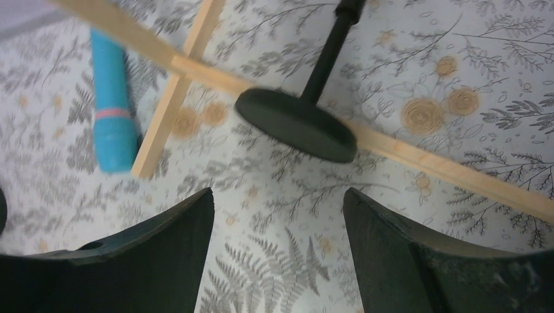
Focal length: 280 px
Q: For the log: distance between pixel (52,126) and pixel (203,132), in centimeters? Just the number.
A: 22.1
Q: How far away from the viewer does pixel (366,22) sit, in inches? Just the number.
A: 11.7
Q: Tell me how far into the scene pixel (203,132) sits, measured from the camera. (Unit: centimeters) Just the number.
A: 32.9
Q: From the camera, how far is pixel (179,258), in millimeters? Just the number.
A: 99
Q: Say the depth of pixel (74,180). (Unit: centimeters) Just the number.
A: 36.3
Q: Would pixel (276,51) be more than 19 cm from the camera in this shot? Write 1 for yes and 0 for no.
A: 1
